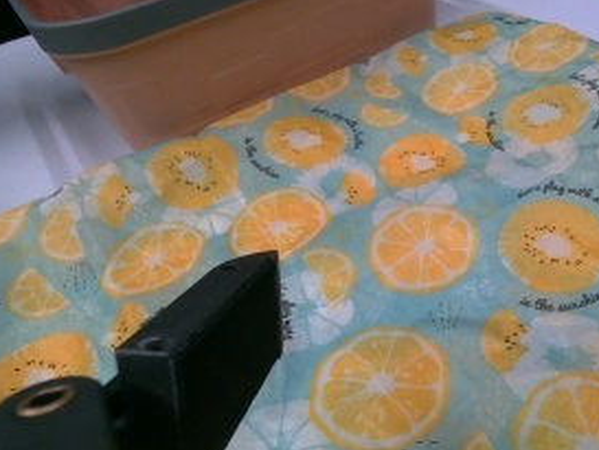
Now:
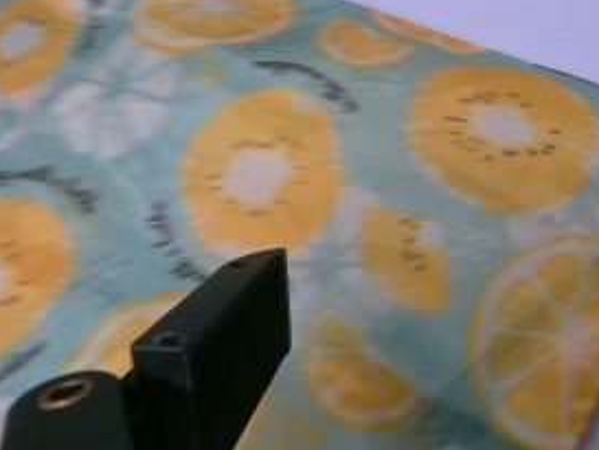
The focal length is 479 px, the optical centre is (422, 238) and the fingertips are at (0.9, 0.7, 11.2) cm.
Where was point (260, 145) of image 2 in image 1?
out of view
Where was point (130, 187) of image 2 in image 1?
out of view
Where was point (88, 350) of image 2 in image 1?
out of view
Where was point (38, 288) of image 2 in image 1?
[593, 259]
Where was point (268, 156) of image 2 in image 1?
out of view
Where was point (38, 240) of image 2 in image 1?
[588, 231]
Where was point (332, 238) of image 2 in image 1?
out of view
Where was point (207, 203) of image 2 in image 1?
out of view
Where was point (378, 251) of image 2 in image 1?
out of view
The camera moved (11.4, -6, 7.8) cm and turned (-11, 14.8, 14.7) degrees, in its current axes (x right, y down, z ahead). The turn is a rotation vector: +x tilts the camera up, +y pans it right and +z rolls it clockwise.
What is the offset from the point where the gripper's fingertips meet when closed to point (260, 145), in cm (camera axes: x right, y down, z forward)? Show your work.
Same point in image 1: out of view, so can't triangulate
Estimated depth ≈ 14.3 cm
Right of the camera = (x - centre x) · depth / focal length = (260 - 422) · 14.3 / 479 = -4.8 cm
Down from the camera = (y - centre y) · depth / focal length = (145 - 238) · 14.3 / 479 = -2.8 cm
Offset = (right, down, depth) - fingertips = (-4.8, -2.8, 14.3) - (0.9, 0.7, 11.2) = (-5.7, -3.5, 3.1) cm
Between the fingers? no
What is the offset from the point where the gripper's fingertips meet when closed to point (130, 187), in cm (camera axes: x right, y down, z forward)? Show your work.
Same point in image 1: out of view, so can't triangulate
Estimated depth ≈ 14.2 cm
Right of the camera = (x - centre x) · depth / focal length = (130 - 422) · 14.2 / 479 = -8.7 cm
Down from the camera = (y - centre y) · depth / focal length = (187 - 238) · 14.2 / 479 = -1.5 cm
Offset = (right, down, depth) - fingertips = (-8.7, -1.5, 14.2) - (0.9, 0.7, 11.2) = (-9.6, -2.2, 3.0) cm
Between the fingers? no
